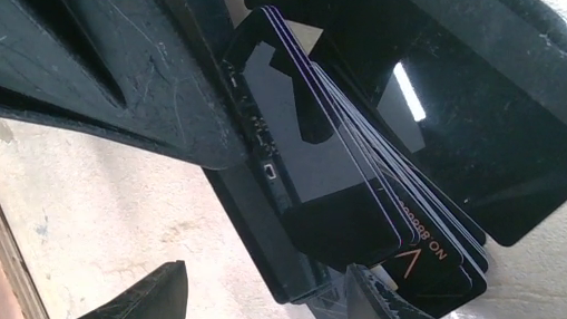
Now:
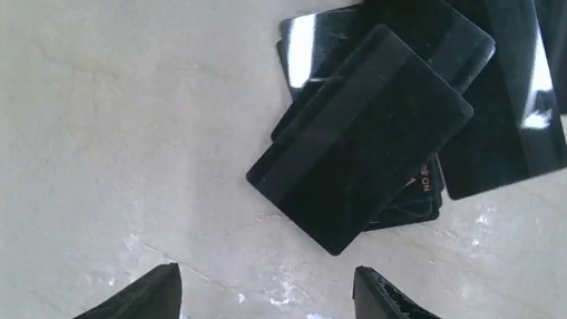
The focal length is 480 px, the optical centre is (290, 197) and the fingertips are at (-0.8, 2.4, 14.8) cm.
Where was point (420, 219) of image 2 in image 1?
[465, 298]
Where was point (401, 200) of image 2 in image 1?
[419, 283]
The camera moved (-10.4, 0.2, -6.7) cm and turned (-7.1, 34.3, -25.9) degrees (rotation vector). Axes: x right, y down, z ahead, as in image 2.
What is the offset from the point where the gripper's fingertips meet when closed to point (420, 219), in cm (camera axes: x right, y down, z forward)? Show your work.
Match in image 1: (465, 298)
Lens distortion: small
With the camera's turn undone = (465, 298) rotated by (7.1, -34.3, 25.9) degrees = (130, 236)
Parallax in x = 130 - 420 = -290 px
Pixels from centre = 130 - 290 = -160 px
Depth = (focal length * move right - pixels from centre * move ahead) / parallax = (480 * (-10.4) - (-160) * (-6.7)) / (-290) = (-4992 - 1072) / (-290) = -6064 / (-290) = 20.9 cm
Right of the camera = (x - centre x) * depth / focal length = (420 - 290) * 20.9 / 480 = 5.7 cm
Down from the camera = (y - centre y) * depth / focal length = (219 - 197) * 20.9 / 480 = 1.0 cm
From the fingertips = (right, down, depth) - fingertips = (5.7, 1.0, 20.9) - (-0.8, 2.4, 14.8) = (6.5, -1.4, 6.1) cm
Between the fingers? no
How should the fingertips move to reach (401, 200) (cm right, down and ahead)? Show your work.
Match in image 1: (419, 283)
Lens distortion: small
With the camera's turn undone = (419, 283) rotated by (7.1, -34.3, 25.9) degrees = (93, 207)
Parallax in x = 93 - 401 = -308 px
Pixels from centre = 93 - 290 = -197 px
Depth = (focal length * move right - pixels from centre * move ahead) / parallax = (480 * (-10.4) - (-197) * (-6.7)) / (-308) = (-4992 - 1319.9) / (-308) = -6311.9 / (-308) = 20.5 cm
Right of the camera = (x - centre x) * depth / focal length = (401 - 290) * 20.5 / 480 = 4.7 cm
Down from the camera = (y - centre y) * depth / focal length = (200 - 197) * 20.5 / 480 = 0.1 cm
From the fingertips = (right, down, depth) - fingertips = (4.7, 0.1, 20.5) - (-0.8, 2.4, 14.8) = (5.5, -2.3, 5.7) cm
Between the fingers? no
